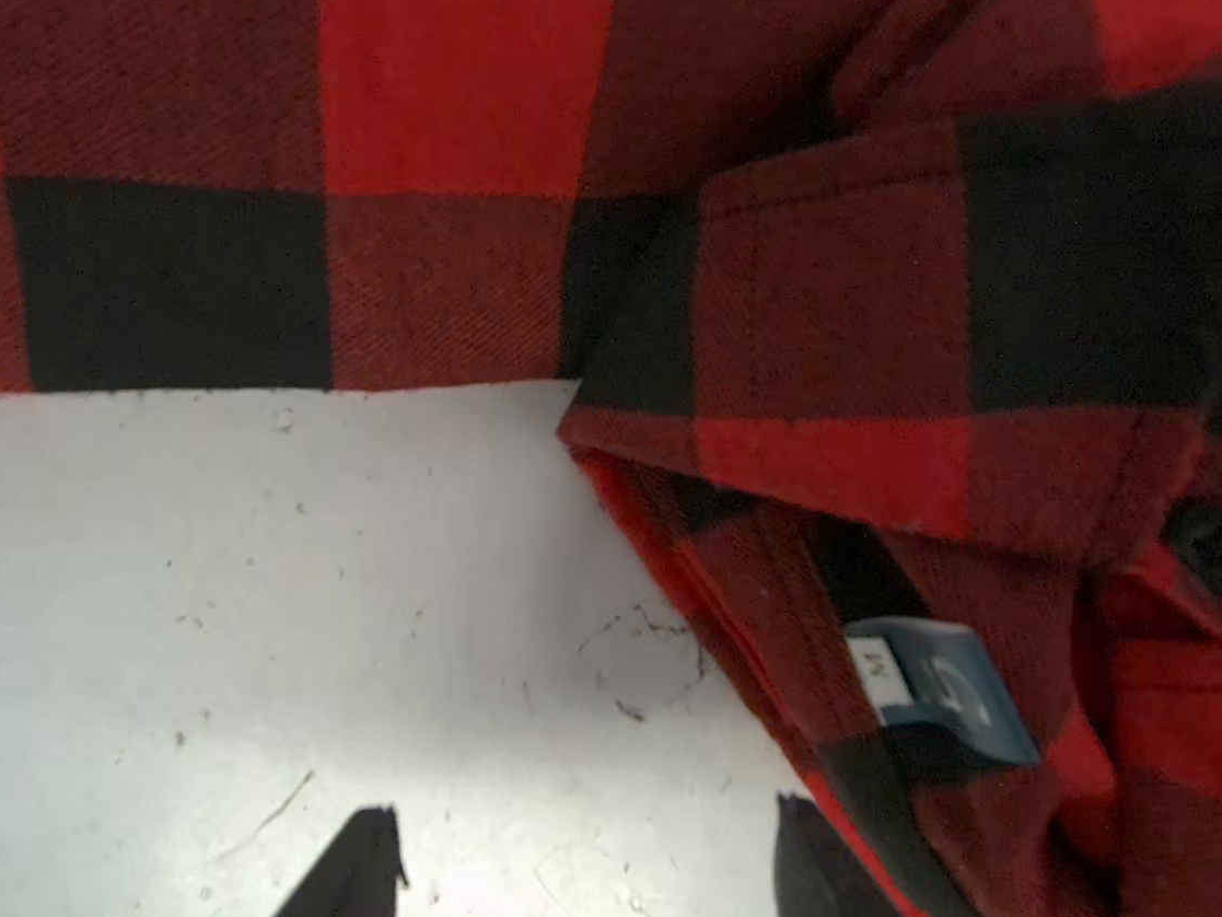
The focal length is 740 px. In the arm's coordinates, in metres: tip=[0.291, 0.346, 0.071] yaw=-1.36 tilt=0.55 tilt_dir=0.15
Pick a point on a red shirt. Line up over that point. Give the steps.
Red shirt: at (1040, 170)
Going straight down, the gripper lands at: (564, 720)
Error right in the image: about 0.057 m
Error up in the image: about 0.078 m
Image right, in the arm's axes = (cos(yaw), sin(yaw)) = (cos(-1.36), sin(-1.36)) = (0.209, -0.978)
Image up, in the arm's axes = (-sin(yaw), cos(yaw)) = (0.978, 0.209)
Move = error right * image right + error up * image up = 0.057 * (0.209, -0.978) + 0.078 * (0.978, 0.209) = (0.088, -0.039) m
New position = tip + move = (0.291, 0.346) + (0.088, -0.039) = (0.379, 0.307) m
Length of the move = sqrt(0.088^2 + (-0.039)^2) = 0.096 m
Lined up to begin with (within 0.02 m)? 0.096 >= 0.02, so no
